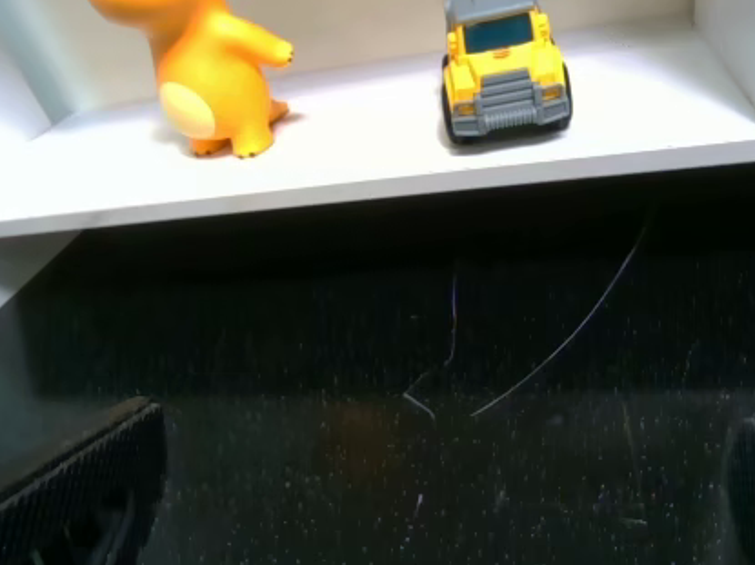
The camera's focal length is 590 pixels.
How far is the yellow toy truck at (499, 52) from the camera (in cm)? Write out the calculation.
True size ≈ 5.2 cm
Opposite edges: (445, 60), (553, 45)
Apparent size = √((553 - 445)² + (60 - 45)²) = 109 px
Depth = focal length × true size / apparent size = 590 × 5.2 / 109 = 28.1 cm
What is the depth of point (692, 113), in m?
0.29
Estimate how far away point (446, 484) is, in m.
0.26
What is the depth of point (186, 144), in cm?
40.5
